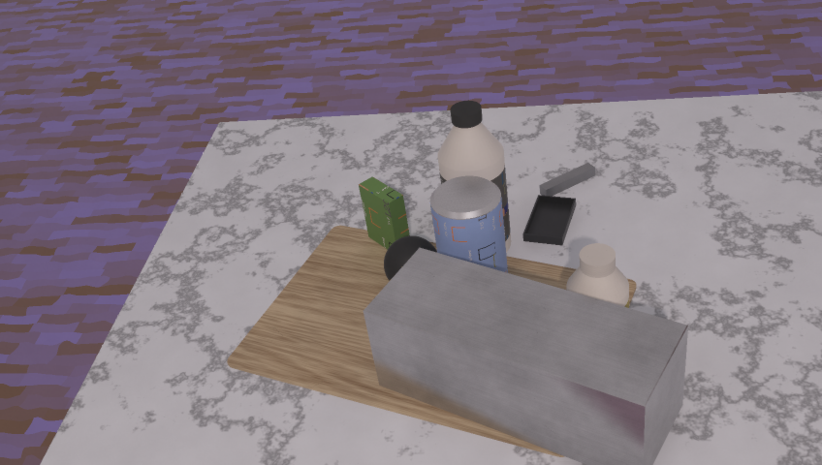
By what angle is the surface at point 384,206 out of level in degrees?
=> 89°
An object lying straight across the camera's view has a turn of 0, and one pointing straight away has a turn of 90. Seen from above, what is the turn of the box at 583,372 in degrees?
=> 32°
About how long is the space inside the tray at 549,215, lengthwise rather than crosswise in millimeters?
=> 68 millimeters
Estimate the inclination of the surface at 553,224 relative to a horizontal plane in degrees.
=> 0°
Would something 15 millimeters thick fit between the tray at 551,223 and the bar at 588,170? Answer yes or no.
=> no
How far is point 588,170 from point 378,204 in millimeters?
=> 256 millimeters
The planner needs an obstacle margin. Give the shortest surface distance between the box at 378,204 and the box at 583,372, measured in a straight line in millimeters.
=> 110 millimeters
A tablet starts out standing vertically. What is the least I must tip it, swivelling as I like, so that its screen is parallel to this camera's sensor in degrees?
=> 37°
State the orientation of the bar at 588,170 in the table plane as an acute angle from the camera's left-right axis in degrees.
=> 30°
